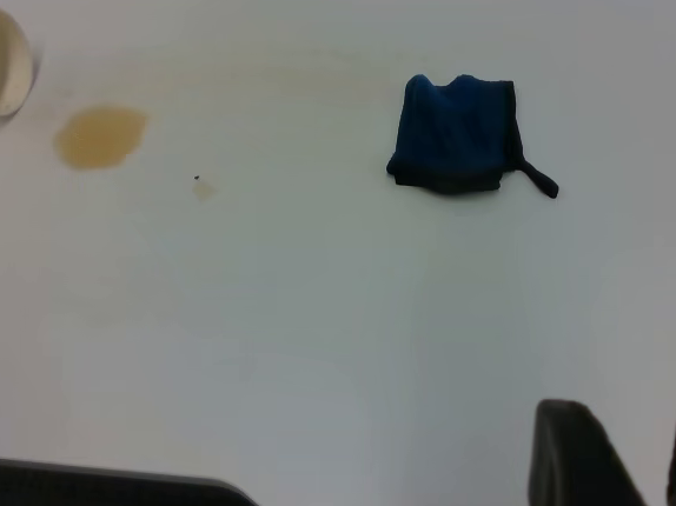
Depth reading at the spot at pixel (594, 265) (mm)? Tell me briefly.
The distance between the lens and the spot at pixel (594, 265) is 539 millimetres.

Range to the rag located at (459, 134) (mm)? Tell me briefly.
The rag located at (459, 134) has a depth from the camera of 598 millimetres.

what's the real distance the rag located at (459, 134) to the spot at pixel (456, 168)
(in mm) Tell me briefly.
Going straight from the rag located at (459, 134) to the spot at pixel (456, 168) covers 37 millimetres.

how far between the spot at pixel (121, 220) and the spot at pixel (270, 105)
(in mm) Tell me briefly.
The distance from the spot at pixel (121, 220) to the spot at pixel (270, 105) is 168 millimetres.

